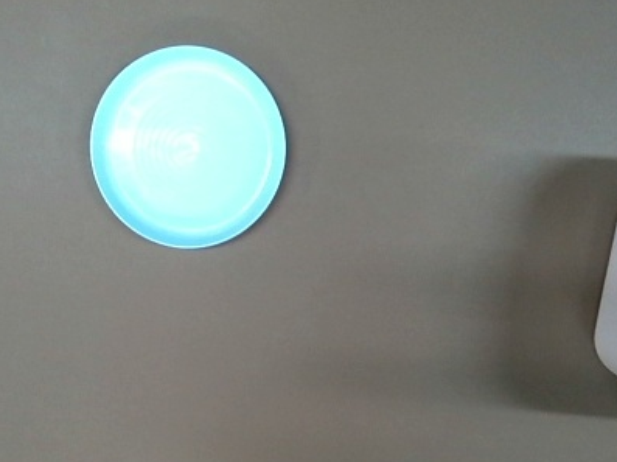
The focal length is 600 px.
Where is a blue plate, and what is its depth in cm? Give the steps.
Pixel: (188, 145)
Edges: (188, 47), (188, 248)
Size in pixels = 248 - 47 = 201 px
Actual size ~ 18.5 cm
Distance = focal length * actual size / size in pixels = 600 * 18.5 / 201 = 55.2 cm
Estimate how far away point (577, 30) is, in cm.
54.9
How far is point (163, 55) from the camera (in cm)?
55.2
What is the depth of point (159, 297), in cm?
61.3
